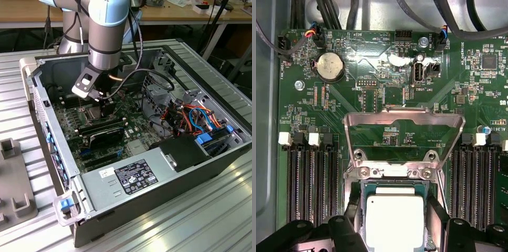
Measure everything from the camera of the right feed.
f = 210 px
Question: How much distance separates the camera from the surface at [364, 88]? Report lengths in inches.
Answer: 6.3 in.

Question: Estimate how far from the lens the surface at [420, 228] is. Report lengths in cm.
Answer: 14.7 cm.

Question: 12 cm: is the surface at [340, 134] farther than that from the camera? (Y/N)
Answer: Y.

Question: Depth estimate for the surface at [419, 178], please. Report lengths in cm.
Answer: 15.4 cm.

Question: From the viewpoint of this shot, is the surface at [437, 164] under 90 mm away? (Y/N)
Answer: N.

